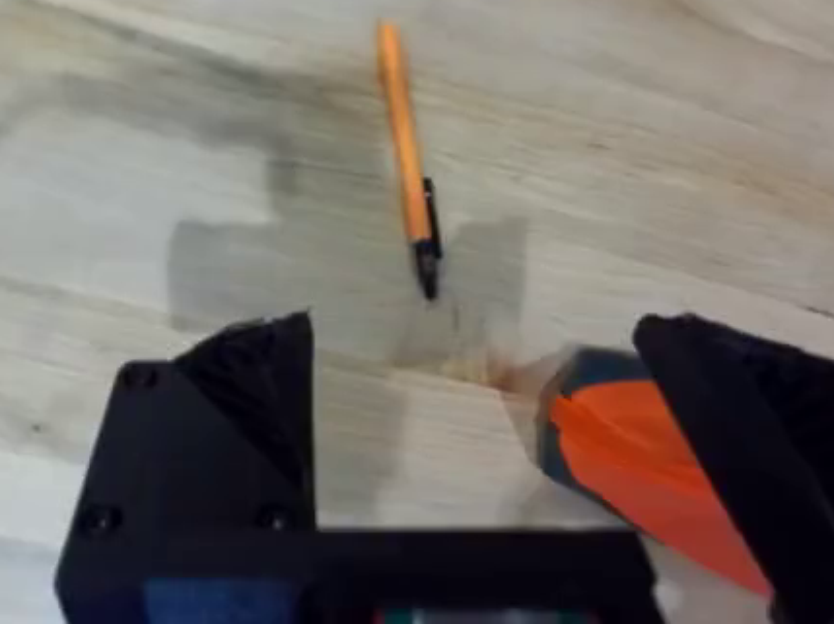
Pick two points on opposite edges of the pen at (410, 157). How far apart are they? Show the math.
Real span ≈ 14.5 cm
Opposite edges: (389, 25), (434, 299)
Span in the image = sqrt((434 - 389)^2 + (299 - 25)^2) = 278 px
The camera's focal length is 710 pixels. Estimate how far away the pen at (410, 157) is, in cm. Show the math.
Distance from the camera = focal length * real span / span in the image = 710 * 14.5 / 278 = 37.0 cm
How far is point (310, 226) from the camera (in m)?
0.38
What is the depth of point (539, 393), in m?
0.41
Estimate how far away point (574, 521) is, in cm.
42.0
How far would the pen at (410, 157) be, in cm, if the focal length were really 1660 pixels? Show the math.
Distance from the camera = focal length * real span / span in the image = 1660 * 14.5 / 278 = 86.6 cm
